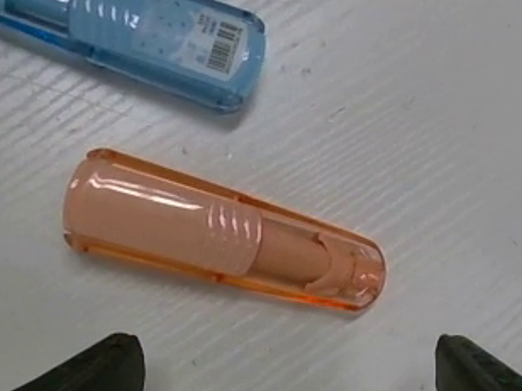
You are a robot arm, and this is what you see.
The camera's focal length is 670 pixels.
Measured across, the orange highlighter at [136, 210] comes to 0.024m.
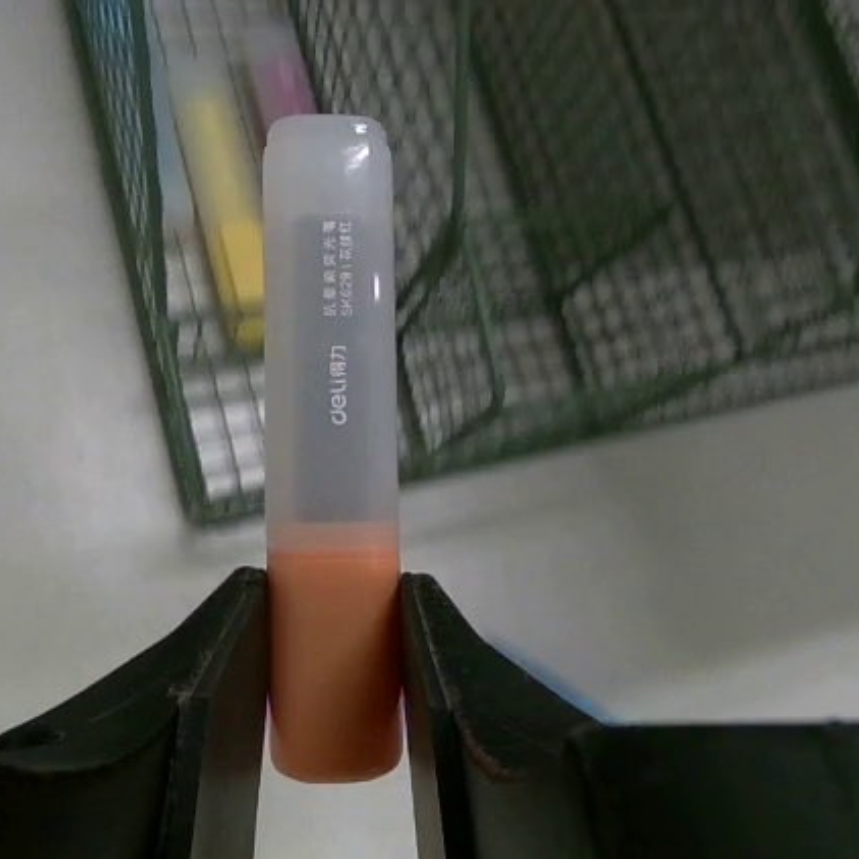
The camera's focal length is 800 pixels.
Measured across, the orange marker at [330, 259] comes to 0.024m.
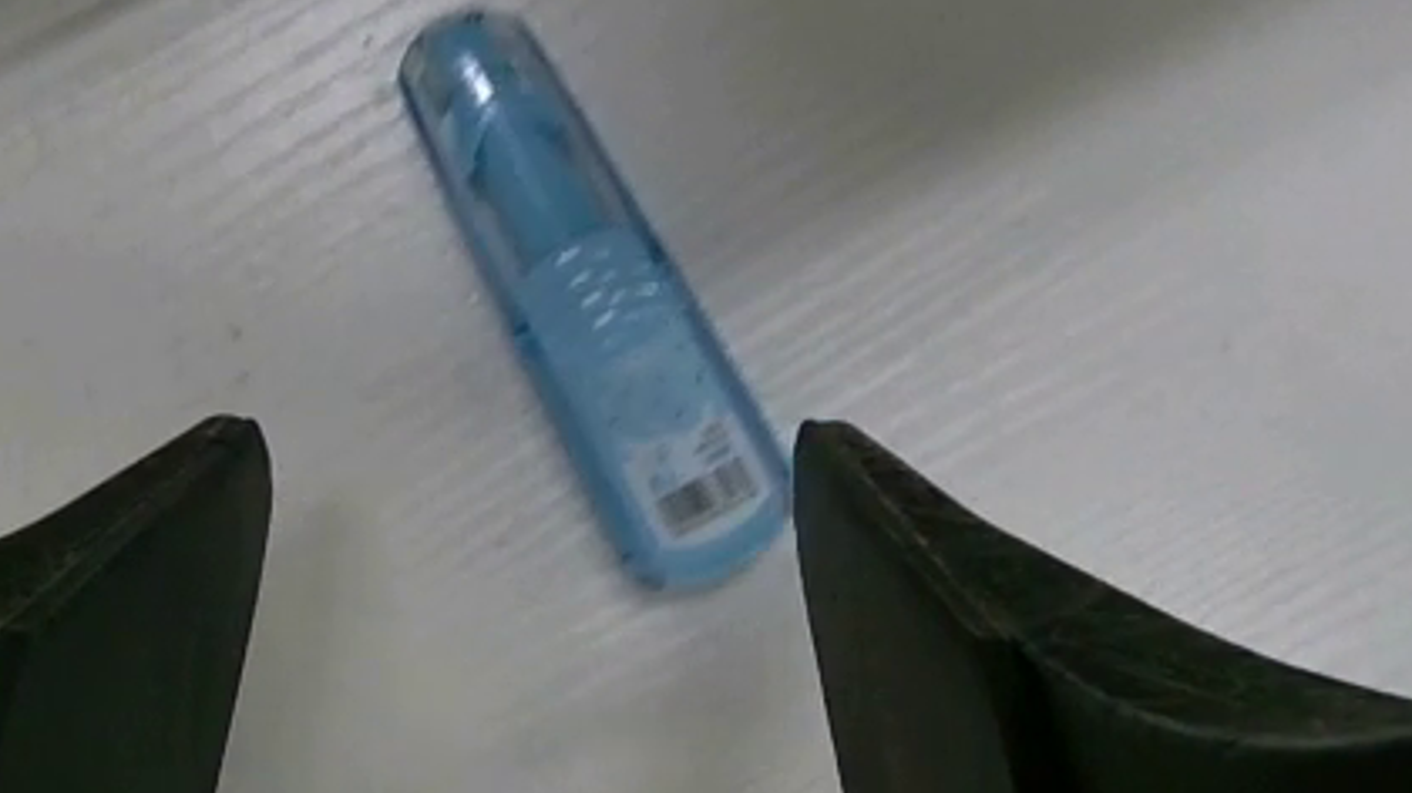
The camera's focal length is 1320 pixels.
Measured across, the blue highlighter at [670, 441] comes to 0.023m.
